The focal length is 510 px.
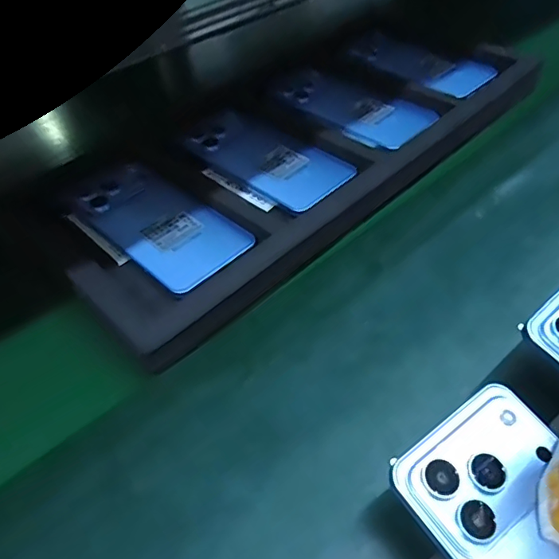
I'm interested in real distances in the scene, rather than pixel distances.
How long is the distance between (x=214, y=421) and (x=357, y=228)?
18.6 centimetres

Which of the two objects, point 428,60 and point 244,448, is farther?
point 428,60

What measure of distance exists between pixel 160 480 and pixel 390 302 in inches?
7.08

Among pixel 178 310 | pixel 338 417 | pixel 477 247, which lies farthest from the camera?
pixel 477 247

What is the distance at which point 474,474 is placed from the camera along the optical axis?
22.0 cm

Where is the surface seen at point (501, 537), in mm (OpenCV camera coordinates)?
(90, 105, 207)

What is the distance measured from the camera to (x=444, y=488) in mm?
216

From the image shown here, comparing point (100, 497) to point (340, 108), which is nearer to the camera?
point (100, 497)

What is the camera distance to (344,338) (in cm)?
32.4

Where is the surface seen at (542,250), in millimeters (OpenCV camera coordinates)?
(192, -21, 372)

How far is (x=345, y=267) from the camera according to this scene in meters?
0.364

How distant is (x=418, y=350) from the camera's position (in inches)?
12.39

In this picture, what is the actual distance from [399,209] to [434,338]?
0.390 ft

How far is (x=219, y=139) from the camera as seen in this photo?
460 millimetres

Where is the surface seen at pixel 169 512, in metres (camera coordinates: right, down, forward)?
(-0.055, 0.116, 0.255)

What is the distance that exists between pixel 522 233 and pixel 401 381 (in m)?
0.167

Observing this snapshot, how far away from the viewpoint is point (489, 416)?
238mm

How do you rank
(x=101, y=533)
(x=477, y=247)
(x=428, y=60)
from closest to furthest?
(x=101, y=533) < (x=477, y=247) < (x=428, y=60)

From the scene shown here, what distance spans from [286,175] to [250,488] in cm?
25.3

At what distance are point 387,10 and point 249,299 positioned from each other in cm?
185.0

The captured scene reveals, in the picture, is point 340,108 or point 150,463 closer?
point 150,463

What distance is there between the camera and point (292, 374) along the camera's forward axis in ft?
1.007

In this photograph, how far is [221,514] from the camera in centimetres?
25.5
